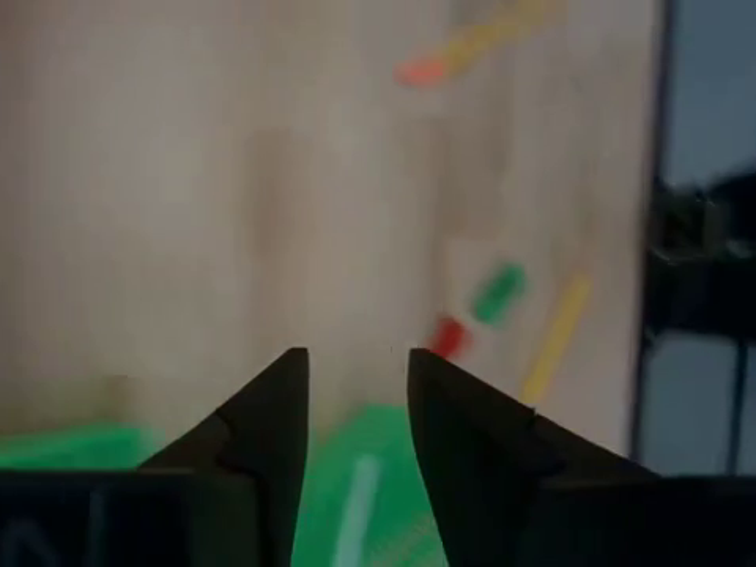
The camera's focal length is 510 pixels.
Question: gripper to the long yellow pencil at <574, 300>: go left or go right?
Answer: The lateral correction needed for the long yellow pencil at <574, 300> is to the right.

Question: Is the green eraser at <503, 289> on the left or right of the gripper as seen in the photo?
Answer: In this image, the green eraser at <503, 289> sits on the gripper's right.

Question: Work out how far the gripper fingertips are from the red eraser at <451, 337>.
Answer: Distance from the fingertips to the red eraser at <451, 337>: 0.253 meters.

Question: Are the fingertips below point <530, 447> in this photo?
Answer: No.

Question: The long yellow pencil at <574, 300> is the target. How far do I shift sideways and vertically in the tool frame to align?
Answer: The in-plane displacement from the gripper axis to the long yellow pencil at <574, 300> amounts to 0.189 meters to the right and 0.090 meters down.

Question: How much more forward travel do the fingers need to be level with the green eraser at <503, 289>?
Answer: Only counting the approach direction, the green eraser at <503, 289> is forward of the fingertip plane by 0.246 meters.

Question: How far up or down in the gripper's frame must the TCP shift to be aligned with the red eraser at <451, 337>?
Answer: The TCP, moving up or down in the gripper frame to center on the red eraser at <451, 337>, needs to go 0.096 meters down.

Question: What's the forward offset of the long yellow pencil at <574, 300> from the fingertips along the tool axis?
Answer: Counting only the direction the gripper points, the long yellow pencil at <574, 300> is ahead of the jaw tips by 0.276 meters.

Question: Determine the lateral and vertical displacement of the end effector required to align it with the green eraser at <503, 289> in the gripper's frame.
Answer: The alignment correction needed for the green eraser at <503, 289> in the tool frame is 0.120 meters to the right and 0.070 meters down.

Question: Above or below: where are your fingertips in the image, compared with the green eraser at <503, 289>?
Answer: In the image, the fingertips are below the green eraser at <503, 289>.

